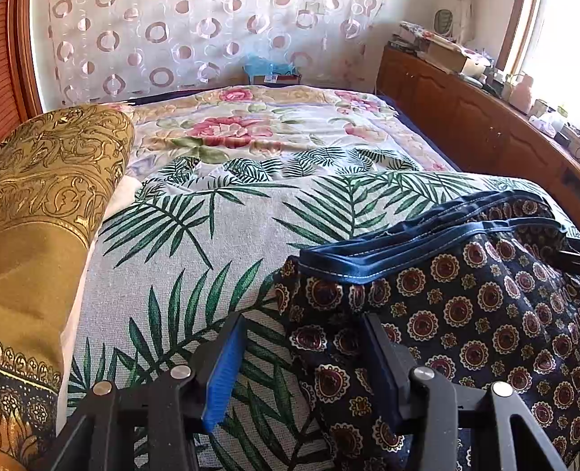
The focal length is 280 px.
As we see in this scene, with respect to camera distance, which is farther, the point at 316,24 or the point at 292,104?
the point at 316,24

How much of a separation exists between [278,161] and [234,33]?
1.339 m

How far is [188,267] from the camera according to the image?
0.475ft

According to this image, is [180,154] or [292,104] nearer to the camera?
[180,154]

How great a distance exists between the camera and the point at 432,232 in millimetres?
137

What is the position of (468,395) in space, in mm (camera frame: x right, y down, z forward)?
(54, 48, 61)

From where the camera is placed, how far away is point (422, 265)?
0.125 meters

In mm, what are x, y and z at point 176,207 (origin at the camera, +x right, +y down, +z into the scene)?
(-74, -19, 172)

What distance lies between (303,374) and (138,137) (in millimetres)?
926

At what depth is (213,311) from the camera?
0.130 metres

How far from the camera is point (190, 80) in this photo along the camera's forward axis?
1.522 meters

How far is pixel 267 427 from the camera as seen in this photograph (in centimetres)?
9.5

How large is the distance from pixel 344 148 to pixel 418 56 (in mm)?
1354

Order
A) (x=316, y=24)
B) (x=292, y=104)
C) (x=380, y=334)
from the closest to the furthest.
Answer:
1. (x=380, y=334)
2. (x=292, y=104)
3. (x=316, y=24)

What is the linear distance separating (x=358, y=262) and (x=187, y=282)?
0.087 m

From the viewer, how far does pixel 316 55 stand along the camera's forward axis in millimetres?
1614

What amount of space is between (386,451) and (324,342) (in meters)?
0.053

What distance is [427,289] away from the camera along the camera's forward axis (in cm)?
12.1

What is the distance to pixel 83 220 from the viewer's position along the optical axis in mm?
108

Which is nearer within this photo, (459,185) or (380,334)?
(380,334)

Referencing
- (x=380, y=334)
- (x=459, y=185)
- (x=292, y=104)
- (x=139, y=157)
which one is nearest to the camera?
(x=380, y=334)

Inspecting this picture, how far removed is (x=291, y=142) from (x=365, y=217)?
651mm

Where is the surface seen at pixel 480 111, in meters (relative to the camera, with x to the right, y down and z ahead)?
(1.003, -0.687, 1.122)
